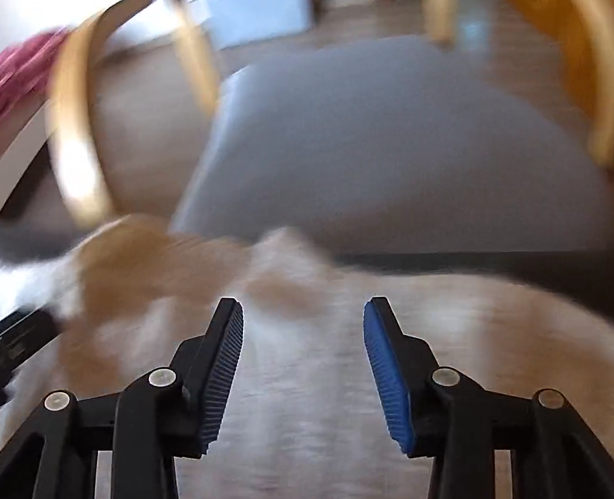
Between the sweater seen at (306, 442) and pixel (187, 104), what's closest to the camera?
The sweater seen at (306, 442).

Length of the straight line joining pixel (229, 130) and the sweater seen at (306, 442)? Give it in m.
About 0.361 m.

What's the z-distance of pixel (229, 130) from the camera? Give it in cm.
About 40.3 cm.

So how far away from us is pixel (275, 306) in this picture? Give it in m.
About 0.159 m.

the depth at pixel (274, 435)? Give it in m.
About 0.126 m.

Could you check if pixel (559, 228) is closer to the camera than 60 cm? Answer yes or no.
Yes.

